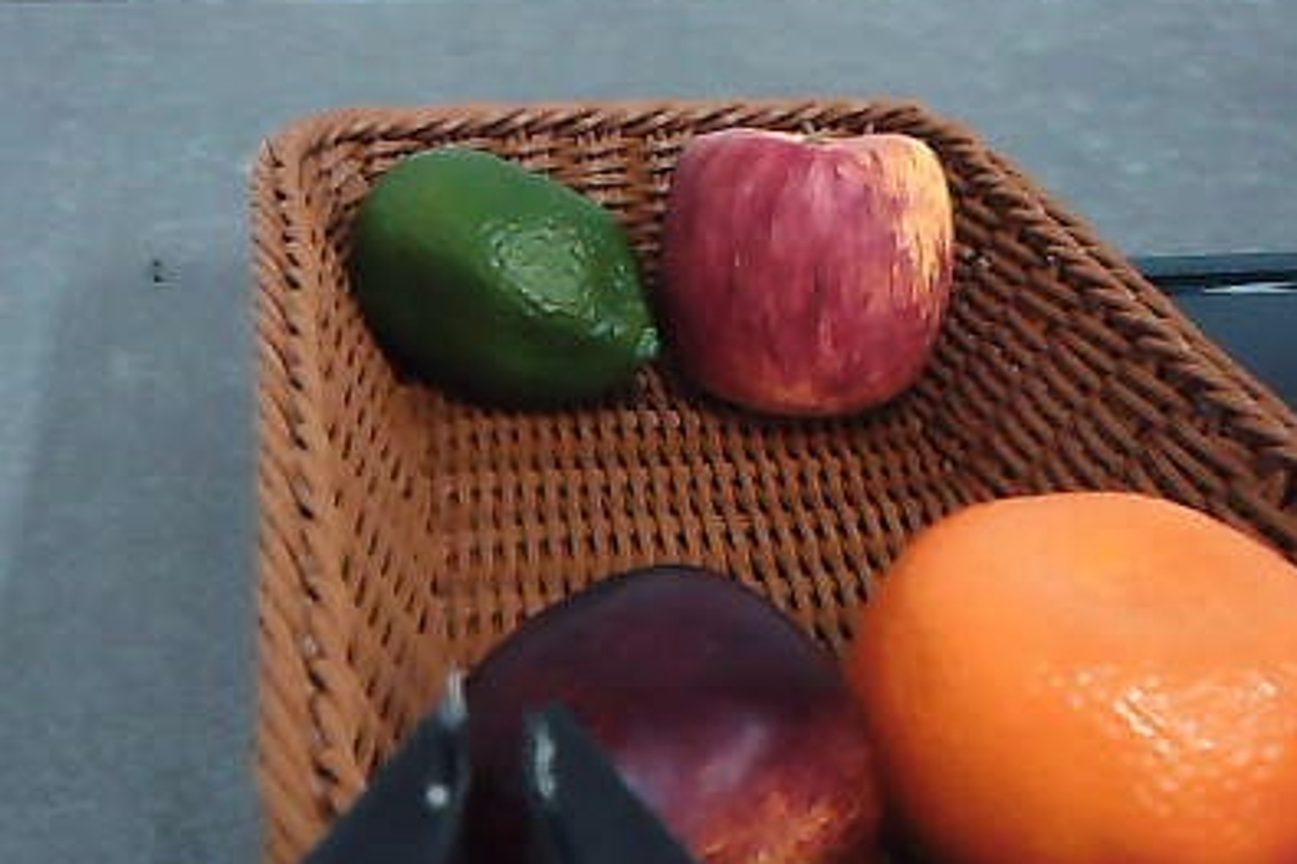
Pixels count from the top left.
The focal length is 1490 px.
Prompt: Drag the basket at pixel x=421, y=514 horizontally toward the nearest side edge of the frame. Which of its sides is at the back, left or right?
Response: Right

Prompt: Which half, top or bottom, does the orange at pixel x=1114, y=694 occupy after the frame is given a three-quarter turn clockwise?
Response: Top

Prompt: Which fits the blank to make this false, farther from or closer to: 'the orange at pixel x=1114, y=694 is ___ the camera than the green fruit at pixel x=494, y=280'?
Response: Farther from

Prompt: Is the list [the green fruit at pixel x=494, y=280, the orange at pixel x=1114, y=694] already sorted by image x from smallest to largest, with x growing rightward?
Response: Yes

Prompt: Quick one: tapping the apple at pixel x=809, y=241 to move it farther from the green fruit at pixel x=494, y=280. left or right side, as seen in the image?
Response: Left

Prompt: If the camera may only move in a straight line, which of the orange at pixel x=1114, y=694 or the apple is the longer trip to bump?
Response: The apple

